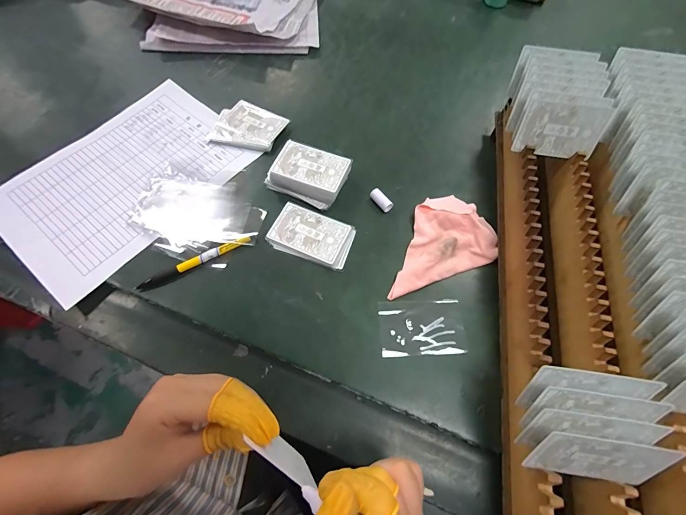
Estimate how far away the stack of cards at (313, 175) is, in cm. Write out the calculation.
Edges: (274, 159), (341, 187)
True size across the line of sight ~ 9.0 cm
Size in the image = sqrt((341 - 274)**2 + (187 - 159)**2) = 73 px
Focal length ~ 310 px
Depth = focal length * true size / size in the image = 310 * 9.0 / 73 = 38.2 cm
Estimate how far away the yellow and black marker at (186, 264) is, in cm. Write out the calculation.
Edges: (138, 290), (247, 236)
True size across the line of sight ~ 13.6 cm
Size in the image = sqrt((247 - 138)**2 + (290 - 236)**2) = 122 px
Depth = focal length * true size / size in the image = 310 * 13.6 / 122 = 34.6 cm
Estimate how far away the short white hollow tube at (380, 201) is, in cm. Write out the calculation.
Edges: (372, 190), (390, 209)
True size across the line of sight ~ 3.3 cm
Size in the image = sqrt((390 - 372)**2 + (209 - 190)**2) = 26 px
Depth = focal length * true size / size in the image = 310 * 3.3 / 26 = 39.3 cm
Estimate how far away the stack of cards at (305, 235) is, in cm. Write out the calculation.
Edges: (274, 221), (349, 251)
True size across the line of sight ~ 9.5 cm
Size in the image = sqrt((349 - 274)**2 + (251 - 221)**2) = 81 px
Depth = focal length * true size / size in the image = 310 * 9.5 / 81 = 36.4 cm
